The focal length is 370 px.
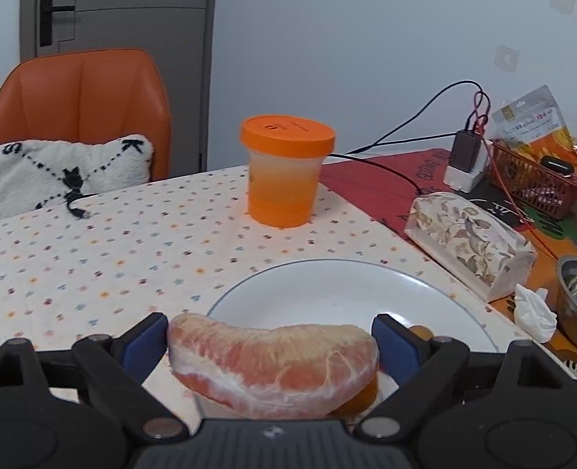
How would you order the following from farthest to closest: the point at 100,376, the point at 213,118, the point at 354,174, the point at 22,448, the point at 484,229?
1. the point at 213,118
2. the point at 354,174
3. the point at 484,229
4. the point at 100,376
5. the point at 22,448

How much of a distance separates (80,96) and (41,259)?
1.978 feet

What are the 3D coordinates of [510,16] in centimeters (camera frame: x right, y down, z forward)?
(49.2, -47.3, 60.2)

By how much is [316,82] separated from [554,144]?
2.564ft

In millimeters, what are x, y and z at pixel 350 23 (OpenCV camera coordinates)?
(188, -621, 962)

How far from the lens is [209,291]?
31.0cm

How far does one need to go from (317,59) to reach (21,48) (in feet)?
3.806

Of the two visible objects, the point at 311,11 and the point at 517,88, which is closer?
the point at 517,88

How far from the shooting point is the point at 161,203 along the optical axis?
1.423 ft

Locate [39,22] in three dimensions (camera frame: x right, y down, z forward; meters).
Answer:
(-0.974, -0.840, 1.045)

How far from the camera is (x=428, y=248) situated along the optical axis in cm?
39.6

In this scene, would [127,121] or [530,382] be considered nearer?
[530,382]

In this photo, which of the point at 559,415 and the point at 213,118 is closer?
the point at 559,415

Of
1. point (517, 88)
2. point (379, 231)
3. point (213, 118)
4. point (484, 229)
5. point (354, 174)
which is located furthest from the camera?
point (213, 118)

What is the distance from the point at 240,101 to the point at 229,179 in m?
1.129

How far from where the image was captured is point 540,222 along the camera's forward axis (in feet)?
1.758

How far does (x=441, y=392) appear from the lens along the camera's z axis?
0.235 ft

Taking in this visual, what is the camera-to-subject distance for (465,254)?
13.72 inches

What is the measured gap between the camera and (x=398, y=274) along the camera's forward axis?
29.4 cm

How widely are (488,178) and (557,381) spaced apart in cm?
70.1

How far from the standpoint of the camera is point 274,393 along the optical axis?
0.324 ft

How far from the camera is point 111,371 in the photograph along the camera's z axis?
0.079 metres

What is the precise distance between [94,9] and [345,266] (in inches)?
60.35
